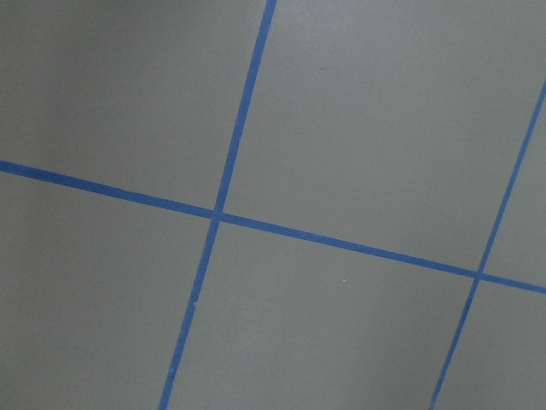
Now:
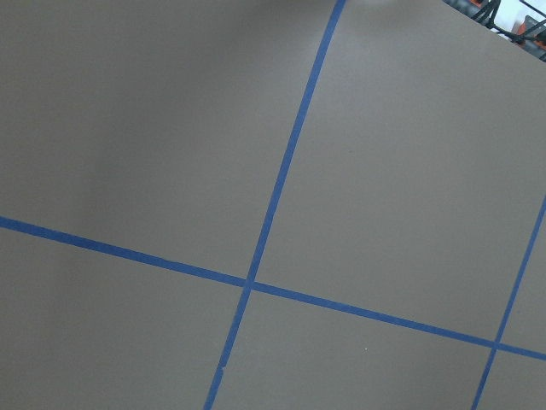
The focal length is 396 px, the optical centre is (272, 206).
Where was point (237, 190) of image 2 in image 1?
[198, 114]
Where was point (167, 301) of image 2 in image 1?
[130, 234]
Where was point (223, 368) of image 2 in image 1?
[195, 303]
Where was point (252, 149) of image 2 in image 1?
[212, 68]
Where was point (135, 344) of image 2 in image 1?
[99, 280]
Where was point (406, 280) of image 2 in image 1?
[384, 210]
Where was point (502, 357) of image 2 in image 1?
[484, 287]
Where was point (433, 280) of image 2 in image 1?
[413, 210]
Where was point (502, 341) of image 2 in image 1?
[484, 271]
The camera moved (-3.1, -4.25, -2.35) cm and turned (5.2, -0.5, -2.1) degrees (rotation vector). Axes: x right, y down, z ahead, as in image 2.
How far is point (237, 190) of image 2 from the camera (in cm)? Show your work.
Match in image 1: (198, 114)
Lens distortion: small
Corrected for the turn = (198, 114) rotated by (-5.2, 0.5, 2.1) degrees = (205, 149)
Parallax in y = 149 − 190 = -41 px
Pixels from centre = 149 − 206 = -57 px
Depth = (focal length × move down − pixels from centre × move ahead) ÷ parallax = (396 × (-4.25) − (-57) × (-2.35)) ÷ (-41) = (-1683 − 133.95) ÷ (-41) = -1816.95 ÷ (-41) = 44.3 cm
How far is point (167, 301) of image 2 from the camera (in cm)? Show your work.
Match in image 1: (130, 234)
Lens distortion: small
Corrected for the turn = (130, 234) rotated by (-5.2, 0.5, 2.1) degrees = (131, 265)
Parallax in x = 131 − 167 = -36 px
Pixels from centre = 131 − 272 = -141 px
Depth = (focal length × move right − pixels from centre × move ahead) ÷ parallax = (396 × (-3.1) − (-141) × (-2.35)) ÷ (-36) = (-1227.6 − 331.35) ÷ (-36) = -1558.95 ÷ (-36) = 43.3 cm
